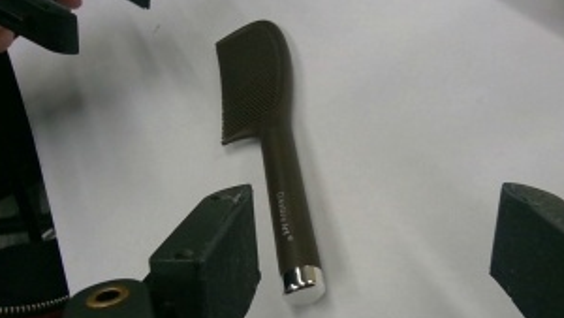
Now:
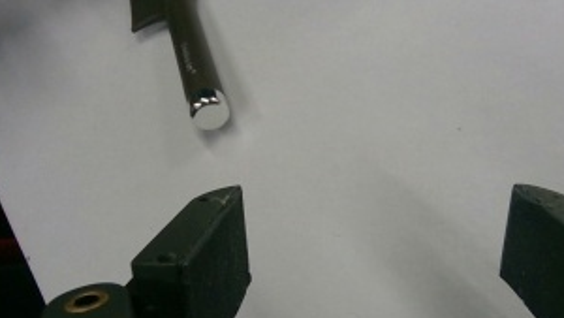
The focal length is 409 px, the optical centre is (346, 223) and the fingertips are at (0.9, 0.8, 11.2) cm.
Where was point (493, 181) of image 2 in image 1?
out of view
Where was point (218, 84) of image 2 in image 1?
[316, 258]
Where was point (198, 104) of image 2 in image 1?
[294, 286]
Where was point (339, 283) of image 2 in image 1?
out of view
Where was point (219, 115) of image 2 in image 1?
[314, 294]
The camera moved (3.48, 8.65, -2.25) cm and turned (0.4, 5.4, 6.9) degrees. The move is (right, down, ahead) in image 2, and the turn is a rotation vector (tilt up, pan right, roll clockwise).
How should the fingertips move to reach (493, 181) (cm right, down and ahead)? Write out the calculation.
Match in image 1: out of view, so can't triangulate
Depth: about 15.2 cm
Right of the camera = (x - centre x) * depth / focal length = (493 - 346) * 15.2 / 409 = 5.5 cm
Down from the camera = (y - centre y) * depth / focal length = (181 - 223) * 15.2 / 409 = -1.6 cm
Offset = (right, down, depth) - fingertips = (5.5, -1.6, 15.2) - (0.9, 0.8, 11.2) = (4.6, -2.4, 4.0) cm
Between the fingers? no
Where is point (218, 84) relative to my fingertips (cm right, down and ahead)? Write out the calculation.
Match in image 1: (316, 258)
Lens distortion: small
Corrected for the turn = (316, 258) rotated by (-0.4, -5.4, -6.9) degrees = (282, 267)
Shift in y = 267 - 84 = 183 px
Pixels from centre = 267 - 223 = 44 px
Depth = (focal length * move down - pixels from centre * move ahead) / shift = (409 * 8.65 - 44 * (-2.25)) / 183 = (3537.85 - (-99)) / 183 = 3636.85 / 183 = 19.9 cm
Right of the camera = (x - centre x) * depth / focal length = (218 - 346) * 19.9 / 409 = -6.2 cm
Down from the camera = (y - centre y) * depth / focal length = (84 - 223) * 19.9 / 409 = -6.8 cm
Offset = (right, down, depth) - fingertips = (-6.2, -6.8, 19.9) - (0.9, 0.8, 11.2) = (-7.1, -7.6, 8.7) cm
Between the fingers? no
